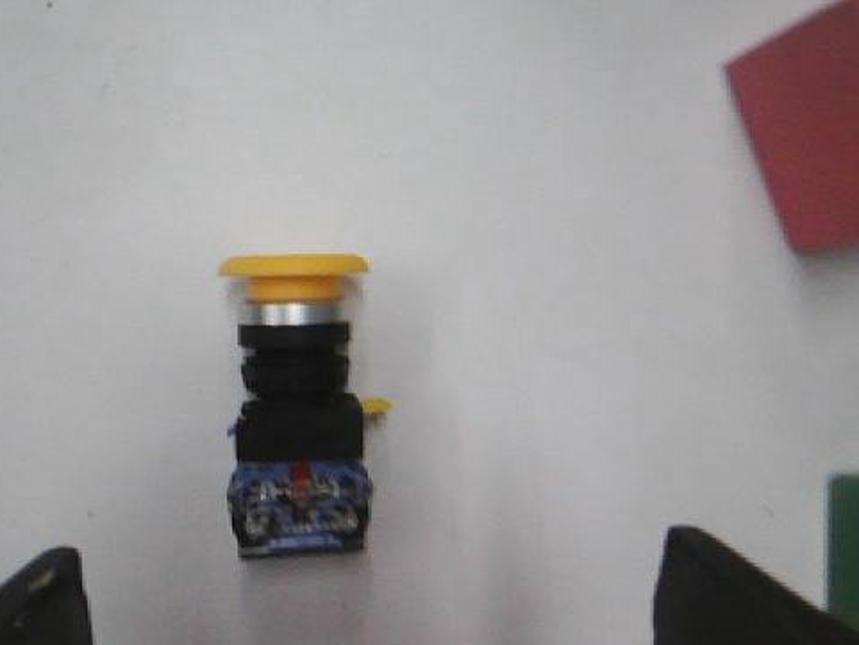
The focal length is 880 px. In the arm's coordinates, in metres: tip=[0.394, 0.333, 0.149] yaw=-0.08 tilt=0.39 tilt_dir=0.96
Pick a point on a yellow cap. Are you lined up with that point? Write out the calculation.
Yellow cap: at (279, 277)
Spot straight below the gripper: (305, 488)
Gap right in the picture ≈ -0.005 m
Gap up in the picture ≈ 0.051 m
Picture right, in the arm's axes = (cos(yaw), sin(yaw)) = (cos(-0.08), sin(-0.08)) = (0.997, -0.080)
Picture up, in the arm's axes = (-sin(yaw), cos(yaw)) = (0.080, 0.997)
Move = gap right × picture right + gap up × picture up = -0.005 × (0.997, -0.080) + 0.051 × (0.080, 0.997) = (-0.001, 0.051) m
Target = tip + move = (0.394, 0.333) + (-0.001, 0.051) = (0.393, 0.384) m
Distance to move = √((-0.001)² + 0.051²) = 0.051 m
Lined up (within 0.02 m)? 0.051 ≥ 0.02, so no
